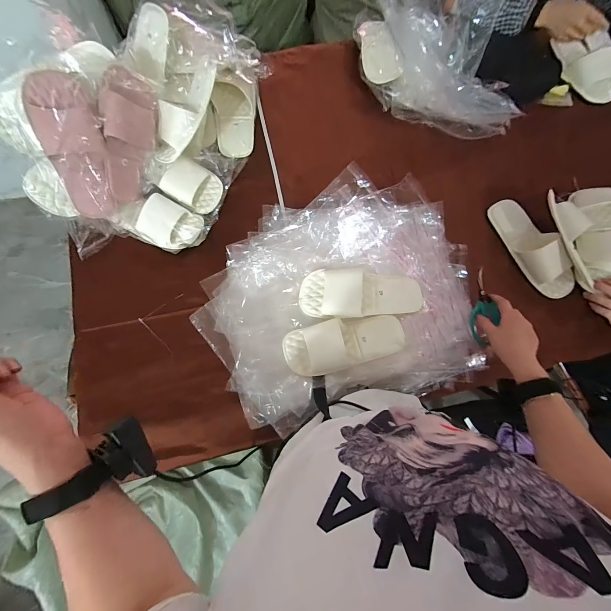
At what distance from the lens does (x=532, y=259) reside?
614 millimetres

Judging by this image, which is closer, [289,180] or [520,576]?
[520,576]

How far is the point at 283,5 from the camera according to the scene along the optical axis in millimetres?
1281

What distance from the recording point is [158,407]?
0.528 metres

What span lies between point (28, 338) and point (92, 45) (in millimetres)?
1460

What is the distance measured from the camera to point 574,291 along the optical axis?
2.013 feet

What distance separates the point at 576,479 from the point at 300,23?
77.65 inches

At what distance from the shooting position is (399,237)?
57.6cm

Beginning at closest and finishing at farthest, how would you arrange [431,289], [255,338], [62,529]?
[62,529] → [255,338] → [431,289]

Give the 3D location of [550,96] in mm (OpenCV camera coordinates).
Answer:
(681, -580, 768)

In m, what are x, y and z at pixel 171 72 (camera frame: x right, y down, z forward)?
(-0.291, -0.508, 0.602)

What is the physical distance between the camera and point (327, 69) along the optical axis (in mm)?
719

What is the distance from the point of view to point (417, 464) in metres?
0.251

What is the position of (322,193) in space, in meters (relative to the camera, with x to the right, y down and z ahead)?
(0.035, -0.223, 0.553)

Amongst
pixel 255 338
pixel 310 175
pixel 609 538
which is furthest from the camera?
pixel 310 175

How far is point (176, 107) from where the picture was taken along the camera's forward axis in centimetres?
56.2

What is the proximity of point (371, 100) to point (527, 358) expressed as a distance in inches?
26.84

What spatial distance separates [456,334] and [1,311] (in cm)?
192.7

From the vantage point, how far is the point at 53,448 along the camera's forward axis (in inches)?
10.60

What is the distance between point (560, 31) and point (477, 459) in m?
1.152

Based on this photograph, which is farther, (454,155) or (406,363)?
(454,155)

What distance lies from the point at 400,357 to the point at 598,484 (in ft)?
0.929

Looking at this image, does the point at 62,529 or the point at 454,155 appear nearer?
the point at 62,529
